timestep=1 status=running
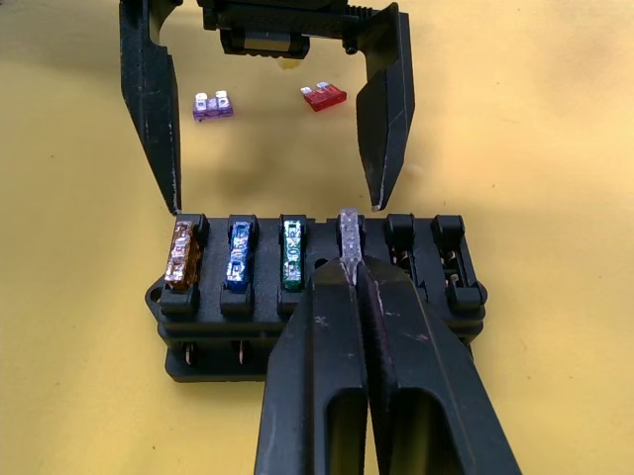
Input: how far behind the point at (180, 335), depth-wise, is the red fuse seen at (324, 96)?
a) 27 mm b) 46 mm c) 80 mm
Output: c) 80 mm
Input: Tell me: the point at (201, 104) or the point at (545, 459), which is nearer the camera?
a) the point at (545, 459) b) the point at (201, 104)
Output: a) the point at (545, 459)
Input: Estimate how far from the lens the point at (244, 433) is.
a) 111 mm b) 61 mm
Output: a) 111 mm
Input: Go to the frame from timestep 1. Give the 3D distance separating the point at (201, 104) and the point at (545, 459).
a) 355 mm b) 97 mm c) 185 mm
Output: c) 185 mm
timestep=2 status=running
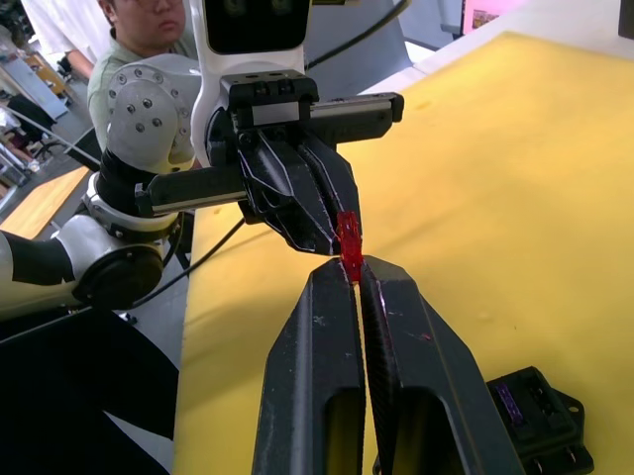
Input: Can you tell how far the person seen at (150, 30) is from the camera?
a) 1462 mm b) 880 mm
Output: b) 880 mm
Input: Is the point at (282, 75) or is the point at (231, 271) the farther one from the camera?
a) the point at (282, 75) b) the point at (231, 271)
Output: b) the point at (231, 271)
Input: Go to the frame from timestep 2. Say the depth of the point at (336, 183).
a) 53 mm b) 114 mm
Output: b) 114 mm
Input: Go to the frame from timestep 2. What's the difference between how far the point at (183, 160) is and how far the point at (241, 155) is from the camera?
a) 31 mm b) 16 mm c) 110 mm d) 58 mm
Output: c) 110 mm
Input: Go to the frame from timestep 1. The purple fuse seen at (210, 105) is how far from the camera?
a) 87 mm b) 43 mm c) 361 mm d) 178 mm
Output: d) 178 mm
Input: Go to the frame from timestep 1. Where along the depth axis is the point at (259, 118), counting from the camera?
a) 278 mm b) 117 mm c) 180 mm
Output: c) 180 mm
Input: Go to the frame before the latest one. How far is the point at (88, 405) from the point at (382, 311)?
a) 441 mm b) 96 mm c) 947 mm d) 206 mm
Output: b) 96 mm
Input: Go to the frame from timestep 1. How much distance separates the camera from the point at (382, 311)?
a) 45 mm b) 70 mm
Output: b) 70 mm
